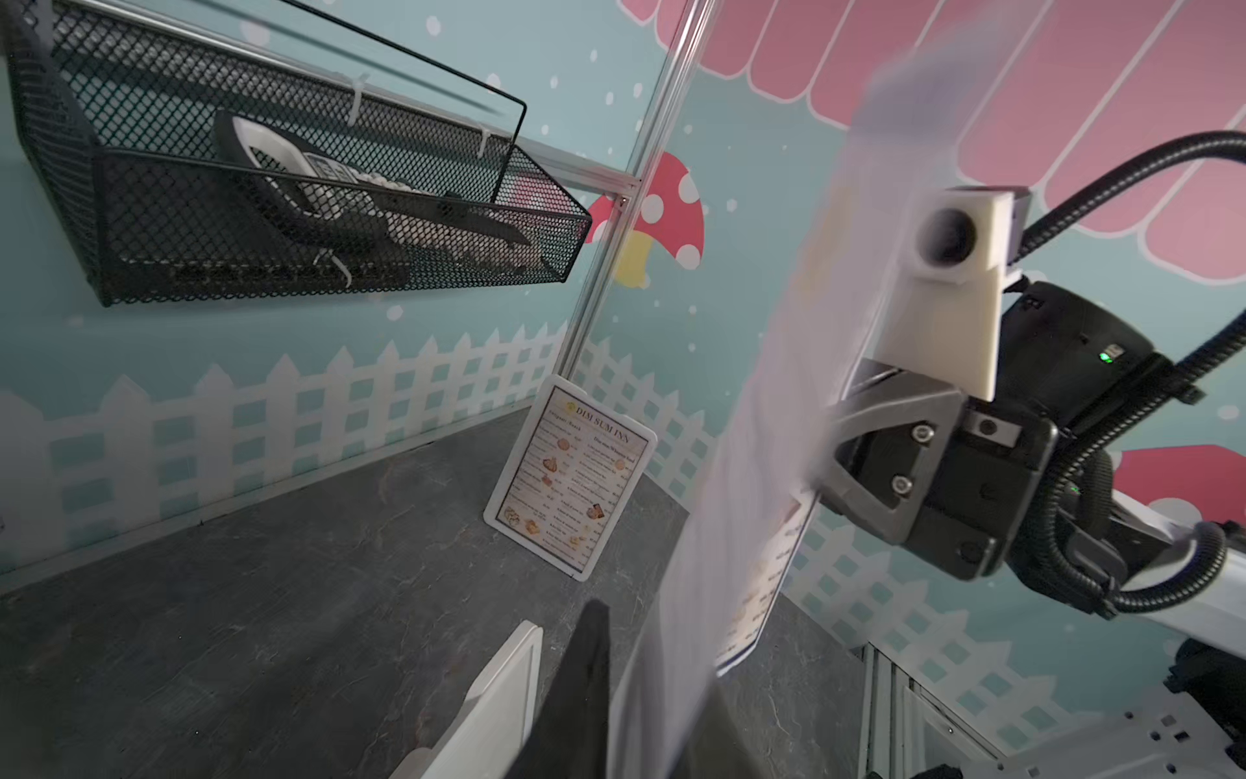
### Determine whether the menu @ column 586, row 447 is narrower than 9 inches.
yes

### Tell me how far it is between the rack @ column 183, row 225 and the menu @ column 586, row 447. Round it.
The distance of the rack @ column 183, row 225 from the menu @ column 586, row 447 is about 16 inches.

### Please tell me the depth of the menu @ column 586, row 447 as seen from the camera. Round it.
From the viewpoint of this photo, the menu @ column 586, row 447 is 22 inches away.

